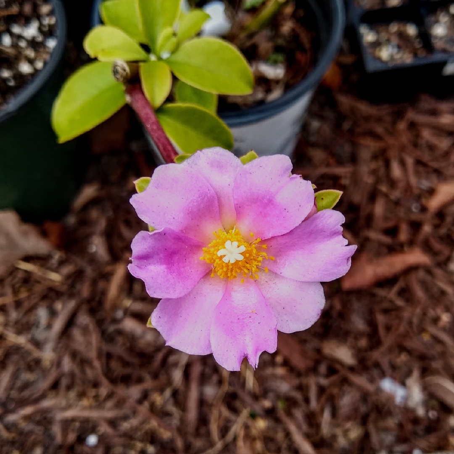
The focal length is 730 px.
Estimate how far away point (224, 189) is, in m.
0.164
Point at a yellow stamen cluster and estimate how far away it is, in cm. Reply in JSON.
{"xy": [238, 265], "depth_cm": 16.7}
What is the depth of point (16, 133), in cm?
22.2
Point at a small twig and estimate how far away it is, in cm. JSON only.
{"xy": [151, 121], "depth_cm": 17.8}
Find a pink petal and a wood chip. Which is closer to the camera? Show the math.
Pink petal: at (242, 325), depth ≈ 16.0 cm
Wood chip: at (381, 268), depth ≈ 25.9 cm
Compare the depths: 16.0 < 25.9
Closer to the camera: pink petal
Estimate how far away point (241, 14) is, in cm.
23.3
